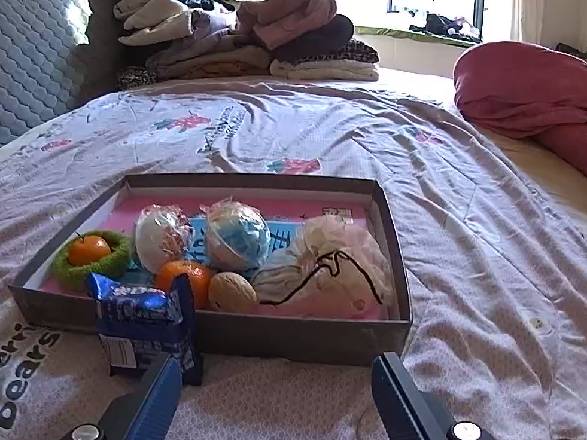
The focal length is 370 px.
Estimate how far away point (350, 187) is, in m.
0.388
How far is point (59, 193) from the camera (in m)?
0.437
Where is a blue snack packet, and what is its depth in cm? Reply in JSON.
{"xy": [144, 325], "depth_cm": 18.6}
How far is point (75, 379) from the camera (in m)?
0.203
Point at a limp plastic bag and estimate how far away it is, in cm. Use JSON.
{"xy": [334, 271], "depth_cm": 22.8}
